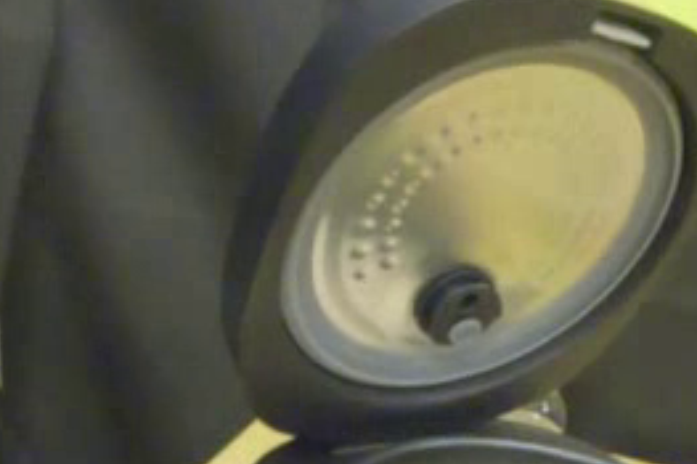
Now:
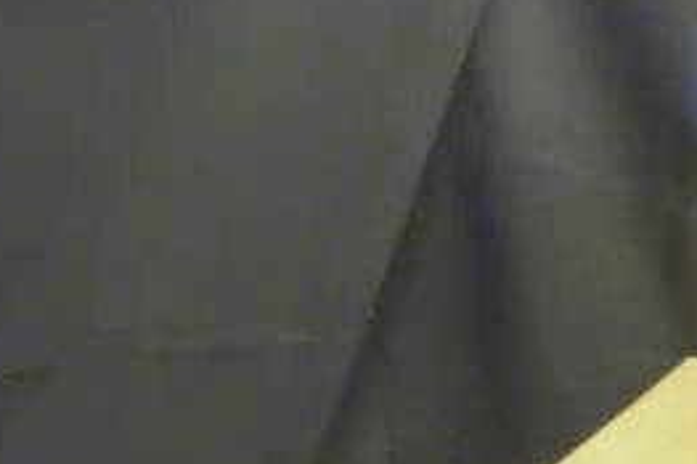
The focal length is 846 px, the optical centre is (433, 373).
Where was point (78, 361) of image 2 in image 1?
out of view
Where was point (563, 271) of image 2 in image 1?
[165, 312]
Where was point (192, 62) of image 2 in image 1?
out of view
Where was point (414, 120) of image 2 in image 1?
out of view
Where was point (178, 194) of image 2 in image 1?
out of view
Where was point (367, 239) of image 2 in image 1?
out of view
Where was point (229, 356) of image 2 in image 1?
out of view
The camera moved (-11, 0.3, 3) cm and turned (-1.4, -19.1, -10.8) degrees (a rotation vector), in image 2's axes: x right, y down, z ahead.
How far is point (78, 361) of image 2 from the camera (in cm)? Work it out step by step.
Match in image 1: out of view, so can't triangulate
Estimated depth ≈ 68.1 cm
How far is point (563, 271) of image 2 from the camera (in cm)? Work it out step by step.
Match in image 1: (165, 312)
Lens distortion: too large to triangulate
Estimated depth ≈ 93.4 cm
